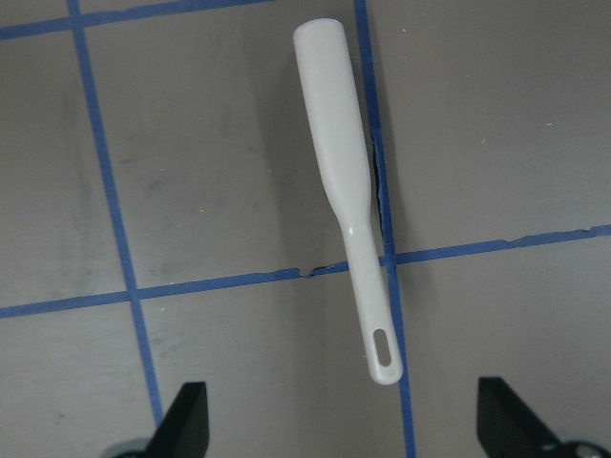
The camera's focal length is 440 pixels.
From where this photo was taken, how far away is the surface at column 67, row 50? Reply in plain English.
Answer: Relative to the camera, the surface at column 67, row 50 sits at a depth of 14.4 in.
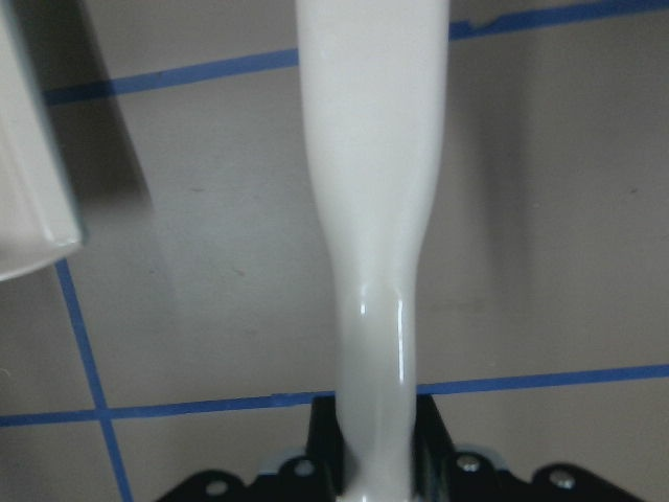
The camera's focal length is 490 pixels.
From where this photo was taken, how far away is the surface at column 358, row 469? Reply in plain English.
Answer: Relative to the camera, the surface at column 358, row 469 sits at a depth of 5.4 in.
